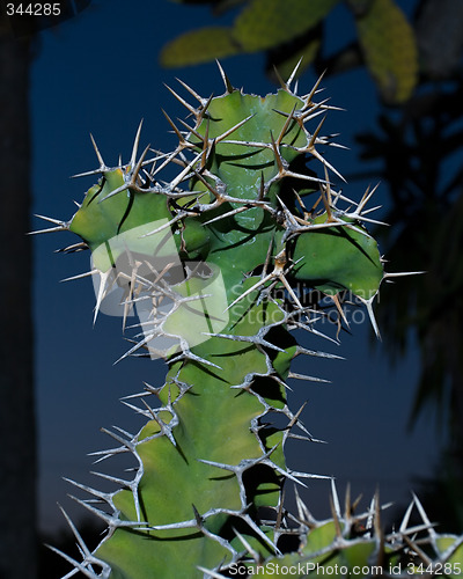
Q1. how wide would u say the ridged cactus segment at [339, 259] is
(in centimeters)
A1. Approx. 5.5 centimeters

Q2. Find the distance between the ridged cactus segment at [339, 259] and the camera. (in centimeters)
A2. Approx. 74.8 centimeters

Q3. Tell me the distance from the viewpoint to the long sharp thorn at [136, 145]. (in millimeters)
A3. Approx. 708 millimeters

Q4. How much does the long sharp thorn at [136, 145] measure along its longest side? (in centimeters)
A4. Approx. 3.3 centimeters

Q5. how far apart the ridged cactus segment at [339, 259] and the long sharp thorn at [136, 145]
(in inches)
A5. Approx. 6.5 inches

